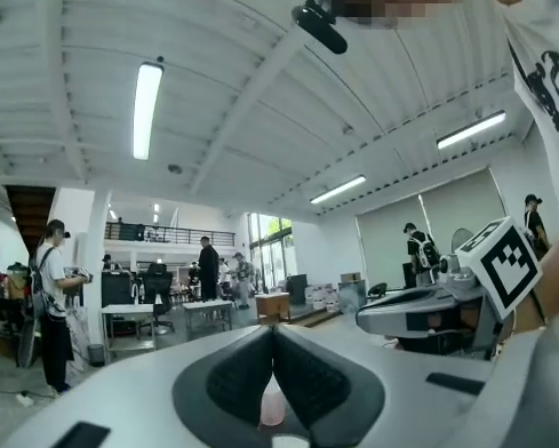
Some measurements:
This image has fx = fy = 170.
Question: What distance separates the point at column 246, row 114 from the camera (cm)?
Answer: approximately 191.8 cm

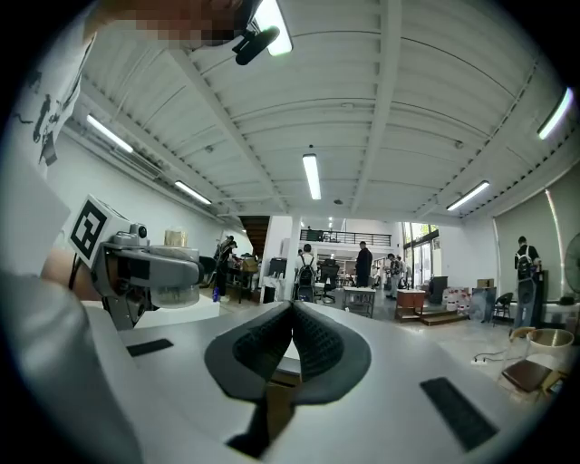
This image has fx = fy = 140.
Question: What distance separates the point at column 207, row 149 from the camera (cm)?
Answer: approximately 221.1 cm

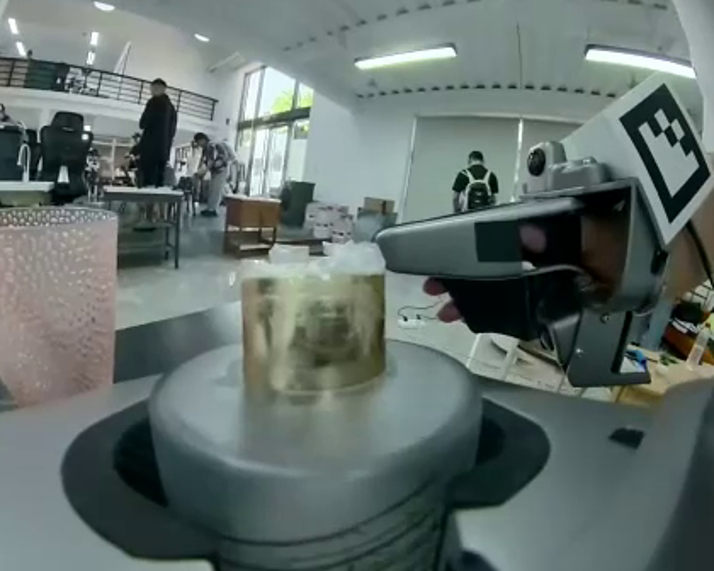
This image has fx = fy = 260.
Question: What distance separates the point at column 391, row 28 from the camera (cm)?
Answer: approximately 215.9 cm

